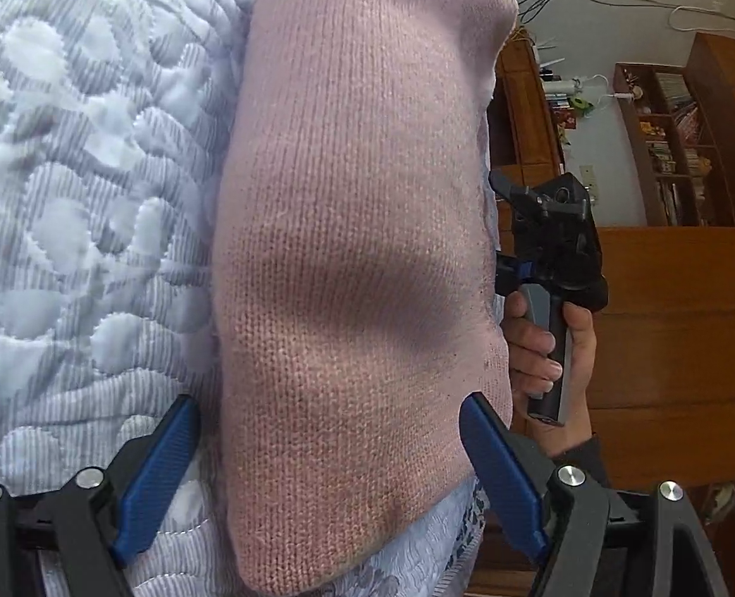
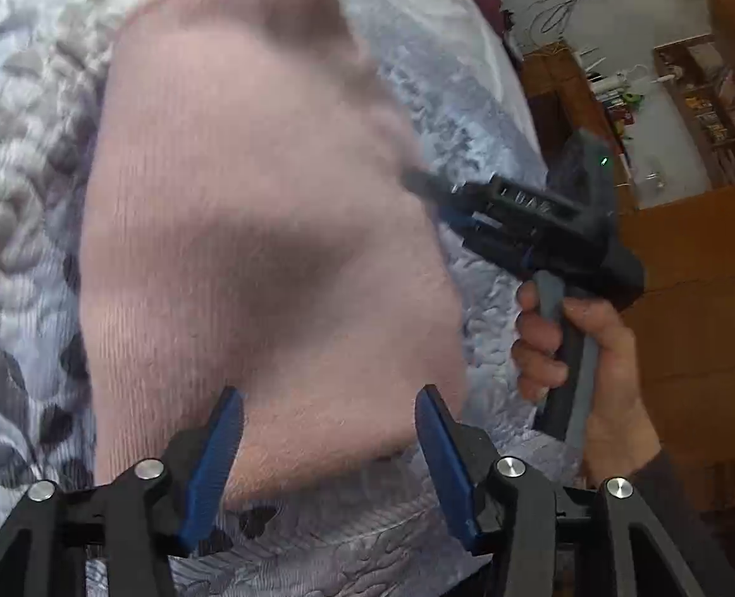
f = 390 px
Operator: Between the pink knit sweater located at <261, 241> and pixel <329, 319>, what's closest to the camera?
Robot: the pink knit sweater located at <261, 241>
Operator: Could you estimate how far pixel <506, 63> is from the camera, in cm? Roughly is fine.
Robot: approximately 99 centimeters
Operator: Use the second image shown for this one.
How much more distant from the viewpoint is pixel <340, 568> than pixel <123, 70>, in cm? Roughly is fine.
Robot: approximately 9 centimeters
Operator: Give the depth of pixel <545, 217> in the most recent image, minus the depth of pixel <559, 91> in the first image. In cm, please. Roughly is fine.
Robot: -146 centimeters
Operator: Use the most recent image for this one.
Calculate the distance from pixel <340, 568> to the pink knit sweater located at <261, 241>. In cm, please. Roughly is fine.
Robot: approximately 21 centimeters
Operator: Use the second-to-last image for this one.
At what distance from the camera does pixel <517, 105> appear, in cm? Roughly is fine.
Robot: approximately 167 centimeters
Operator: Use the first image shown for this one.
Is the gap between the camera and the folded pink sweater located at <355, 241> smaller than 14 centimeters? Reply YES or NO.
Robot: YES
